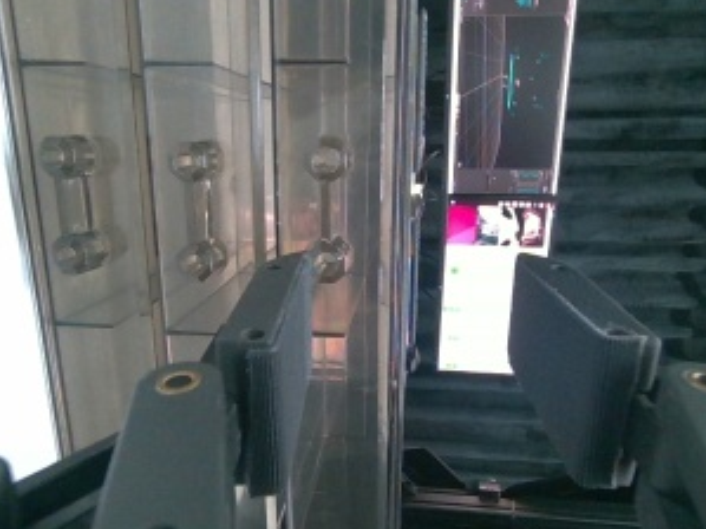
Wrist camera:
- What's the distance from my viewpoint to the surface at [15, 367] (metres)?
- About 0.122 metres
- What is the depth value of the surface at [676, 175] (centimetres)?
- About 197.7 centimetres
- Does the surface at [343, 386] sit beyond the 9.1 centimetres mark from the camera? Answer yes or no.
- Yes
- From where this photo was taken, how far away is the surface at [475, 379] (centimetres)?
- About 224.6 centimetres
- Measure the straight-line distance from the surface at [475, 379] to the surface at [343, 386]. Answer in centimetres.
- About 222.7 centimetres
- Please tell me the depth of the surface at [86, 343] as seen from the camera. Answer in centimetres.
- About 13.9 centimetres
